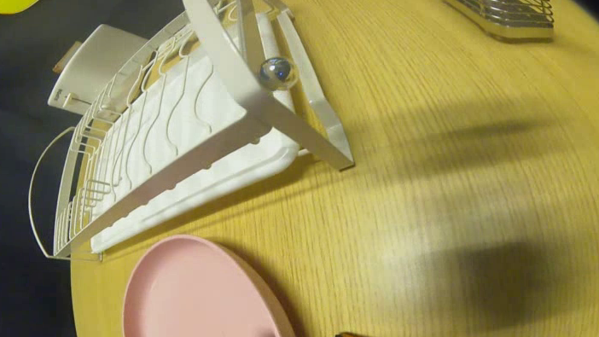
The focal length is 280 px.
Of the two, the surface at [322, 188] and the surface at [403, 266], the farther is the surface at [322, 188].
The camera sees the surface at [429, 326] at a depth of 0.112m.
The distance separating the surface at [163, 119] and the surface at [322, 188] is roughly 0.240m.
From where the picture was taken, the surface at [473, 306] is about 0.105m away.
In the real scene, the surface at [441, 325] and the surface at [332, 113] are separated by 0.161m, point to point.
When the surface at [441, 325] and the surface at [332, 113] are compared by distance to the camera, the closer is the surface at [441, 325].
